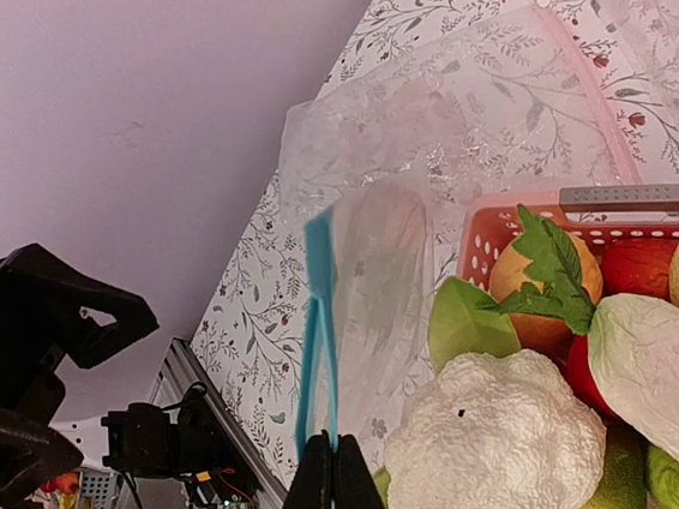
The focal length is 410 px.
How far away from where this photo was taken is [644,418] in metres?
0.125

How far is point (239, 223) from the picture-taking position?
639 millimetres

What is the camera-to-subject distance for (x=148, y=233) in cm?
55.0

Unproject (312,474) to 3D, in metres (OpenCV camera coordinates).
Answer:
(-0.005, 0.044, 0.074)

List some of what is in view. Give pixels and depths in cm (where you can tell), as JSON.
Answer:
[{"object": "zipper", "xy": [319, 316]}, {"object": "white cauliflower", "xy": [493, 447], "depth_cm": 15.4}]

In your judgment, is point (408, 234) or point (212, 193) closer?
point (408, 234)

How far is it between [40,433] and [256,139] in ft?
1.866

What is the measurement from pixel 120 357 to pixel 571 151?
0.683 m

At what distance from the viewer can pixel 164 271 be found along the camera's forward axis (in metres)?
0.587

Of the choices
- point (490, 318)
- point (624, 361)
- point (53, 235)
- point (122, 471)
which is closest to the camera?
point (624, 361)

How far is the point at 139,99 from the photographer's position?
0.474 meters

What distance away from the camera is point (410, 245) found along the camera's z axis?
373 millimetres

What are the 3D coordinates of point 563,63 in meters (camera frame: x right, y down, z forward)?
(0.217, -0.181, 0.323)

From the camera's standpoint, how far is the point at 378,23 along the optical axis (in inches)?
21.03

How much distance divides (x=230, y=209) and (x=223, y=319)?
0.174m

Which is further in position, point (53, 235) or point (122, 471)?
point (53, 235)

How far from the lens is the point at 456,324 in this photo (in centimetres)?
21.8

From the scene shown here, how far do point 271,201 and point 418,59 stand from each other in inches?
10.90
